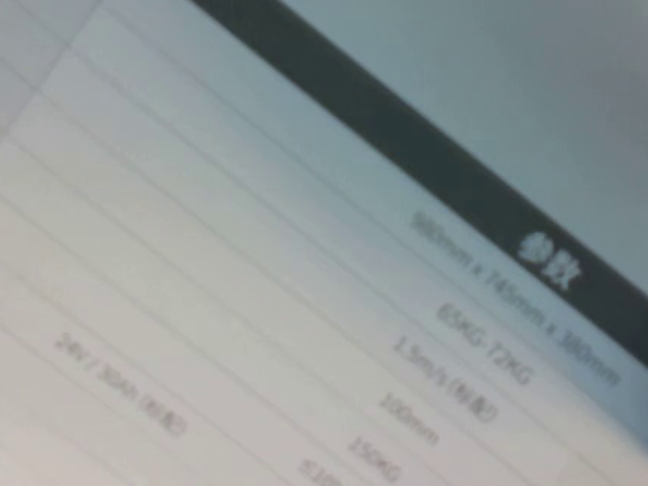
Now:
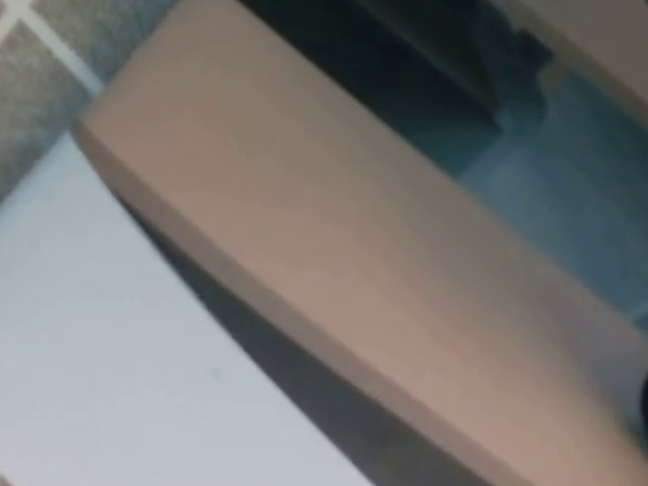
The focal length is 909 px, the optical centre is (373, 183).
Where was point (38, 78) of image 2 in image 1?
out of view
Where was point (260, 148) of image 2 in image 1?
out of view
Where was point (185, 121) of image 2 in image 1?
out of view
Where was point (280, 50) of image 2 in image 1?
out of view
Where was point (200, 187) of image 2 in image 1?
out of view
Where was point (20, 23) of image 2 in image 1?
out of view
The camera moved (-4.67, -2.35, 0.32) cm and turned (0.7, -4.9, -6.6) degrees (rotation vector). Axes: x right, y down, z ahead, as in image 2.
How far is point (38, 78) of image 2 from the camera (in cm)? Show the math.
Same point in image 1: out of view, so can't triangulate
Depth ≈ 16.1 cm
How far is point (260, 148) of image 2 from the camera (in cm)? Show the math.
Same point in image 1: out of view, so can't triangulate
Depth ≈ 13.4 cm
